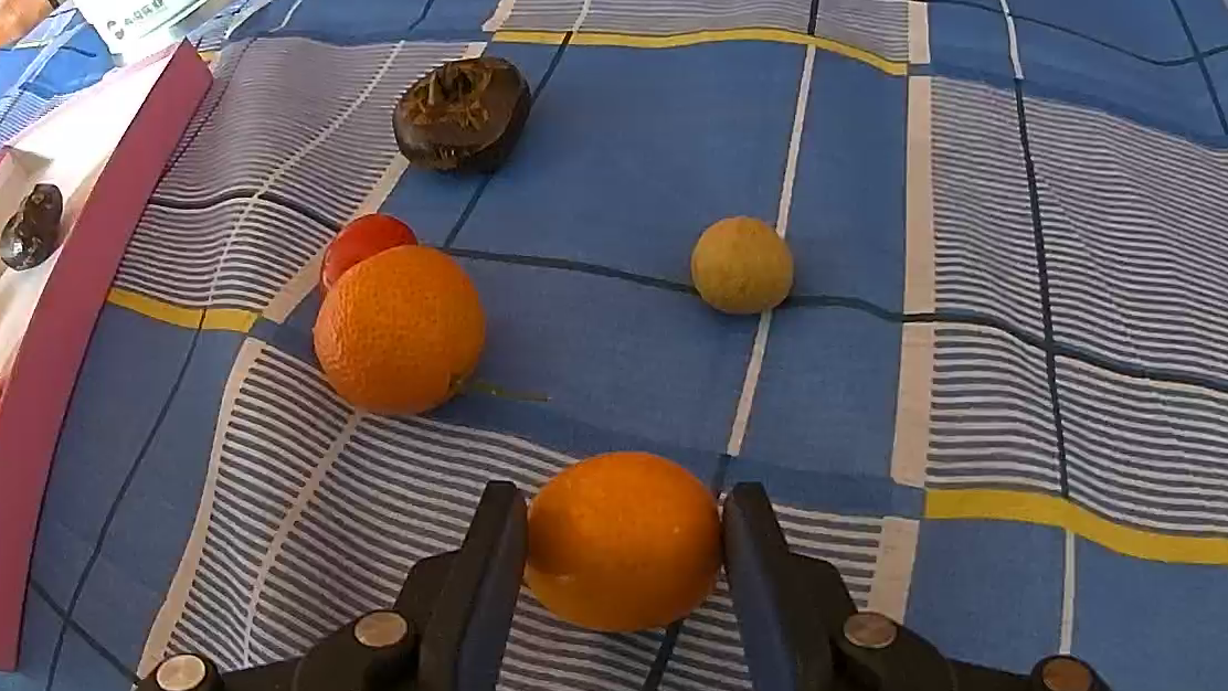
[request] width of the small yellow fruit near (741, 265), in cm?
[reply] 2.5 cm
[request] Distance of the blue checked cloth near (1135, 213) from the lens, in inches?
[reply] 6.5 in
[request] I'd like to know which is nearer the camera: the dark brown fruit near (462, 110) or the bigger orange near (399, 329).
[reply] the bigger orange
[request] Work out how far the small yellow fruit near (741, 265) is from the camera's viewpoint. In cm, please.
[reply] 15.8 cm
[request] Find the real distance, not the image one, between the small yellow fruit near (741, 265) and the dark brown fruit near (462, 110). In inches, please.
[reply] 4.1 in
